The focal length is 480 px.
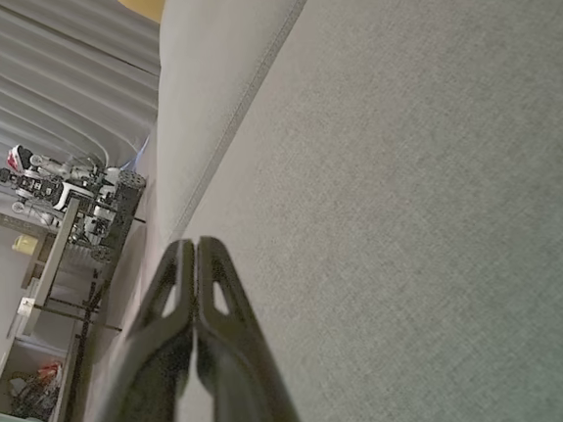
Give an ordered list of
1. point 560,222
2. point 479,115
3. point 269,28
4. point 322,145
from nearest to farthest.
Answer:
1. point 560,222
2. point 479,115
3. point 322,145
4. point 269,28

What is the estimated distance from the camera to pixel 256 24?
70.5 cm

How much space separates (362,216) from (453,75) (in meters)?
0.08

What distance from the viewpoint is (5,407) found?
2430 millimetres

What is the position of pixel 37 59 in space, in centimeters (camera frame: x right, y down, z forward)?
(-184.5, -115.8, 340.1)

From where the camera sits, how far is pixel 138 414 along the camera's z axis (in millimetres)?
64

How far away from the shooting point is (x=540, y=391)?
0.568ft

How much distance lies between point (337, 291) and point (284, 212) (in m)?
0.08

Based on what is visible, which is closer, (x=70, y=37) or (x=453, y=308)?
(x=453, y=308)

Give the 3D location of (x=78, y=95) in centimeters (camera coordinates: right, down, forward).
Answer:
(-158.8, -91.1, 361.1)

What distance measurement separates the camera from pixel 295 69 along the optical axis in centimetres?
40.3

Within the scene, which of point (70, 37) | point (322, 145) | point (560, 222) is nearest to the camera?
point (560, 222)

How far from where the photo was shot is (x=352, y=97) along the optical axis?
0.30 m

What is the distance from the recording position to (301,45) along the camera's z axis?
417mm

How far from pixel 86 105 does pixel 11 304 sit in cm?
163.0

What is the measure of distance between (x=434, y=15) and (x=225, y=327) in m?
0.23

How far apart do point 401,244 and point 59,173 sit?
3047 mm

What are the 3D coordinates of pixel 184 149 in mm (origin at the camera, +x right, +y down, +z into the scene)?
(-164, -105, 823)

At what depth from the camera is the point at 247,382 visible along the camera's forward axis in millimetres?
71

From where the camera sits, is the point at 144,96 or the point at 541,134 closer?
the point at 541,134

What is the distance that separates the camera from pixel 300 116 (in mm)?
355

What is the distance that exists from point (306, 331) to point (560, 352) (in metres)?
0.12
